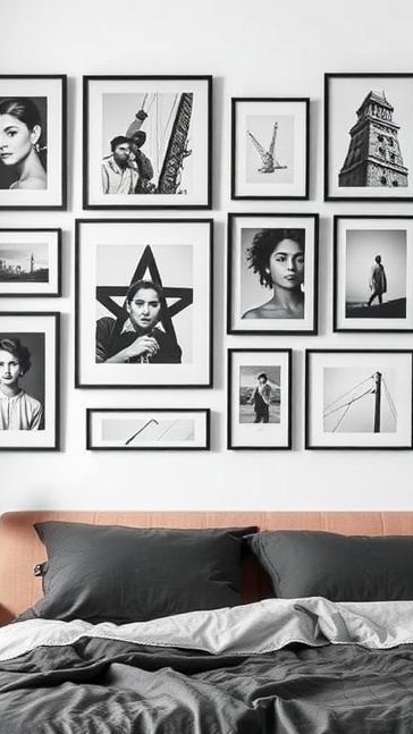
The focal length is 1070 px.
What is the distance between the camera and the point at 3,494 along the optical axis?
4.29m

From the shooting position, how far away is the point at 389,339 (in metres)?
4.26

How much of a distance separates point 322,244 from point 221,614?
64.9 inches

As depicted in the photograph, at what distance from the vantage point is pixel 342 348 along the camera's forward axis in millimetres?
4252

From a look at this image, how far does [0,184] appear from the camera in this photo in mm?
4330

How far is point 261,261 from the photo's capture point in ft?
14.1

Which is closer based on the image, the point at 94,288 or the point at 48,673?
the point at 48,673

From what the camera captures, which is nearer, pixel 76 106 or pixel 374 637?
pixel 374 637

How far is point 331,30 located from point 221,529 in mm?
2019

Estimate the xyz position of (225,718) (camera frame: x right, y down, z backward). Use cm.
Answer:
(4, 80, -239)

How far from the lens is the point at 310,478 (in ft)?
13.9

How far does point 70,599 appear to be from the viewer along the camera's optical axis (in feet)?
11.9

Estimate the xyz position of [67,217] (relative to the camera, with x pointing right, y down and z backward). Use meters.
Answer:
(-0.55, -0.60, -4.33)

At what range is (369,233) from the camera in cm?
427

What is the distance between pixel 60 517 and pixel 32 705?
172 centimetres

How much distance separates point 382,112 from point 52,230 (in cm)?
139

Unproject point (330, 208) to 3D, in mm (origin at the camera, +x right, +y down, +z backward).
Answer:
(497, -633, -4302)

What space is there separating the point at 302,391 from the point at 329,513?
49cm

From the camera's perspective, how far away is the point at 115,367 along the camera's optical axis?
4.28 meters

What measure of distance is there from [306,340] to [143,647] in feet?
5.27
